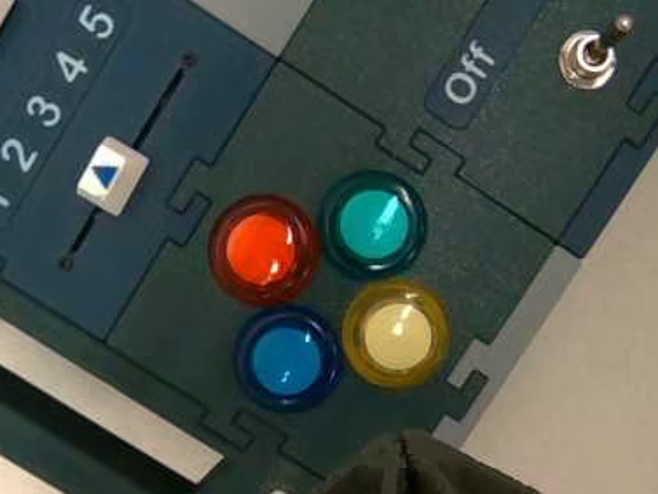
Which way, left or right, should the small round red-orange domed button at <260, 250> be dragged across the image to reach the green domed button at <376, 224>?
right
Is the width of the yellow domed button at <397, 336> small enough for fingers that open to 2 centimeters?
no
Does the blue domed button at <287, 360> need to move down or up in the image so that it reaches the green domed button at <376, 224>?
up
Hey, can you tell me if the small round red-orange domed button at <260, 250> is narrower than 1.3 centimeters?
no
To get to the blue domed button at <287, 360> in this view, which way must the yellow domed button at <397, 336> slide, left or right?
left
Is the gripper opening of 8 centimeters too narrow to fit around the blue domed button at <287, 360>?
no
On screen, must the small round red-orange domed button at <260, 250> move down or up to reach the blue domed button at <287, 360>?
down
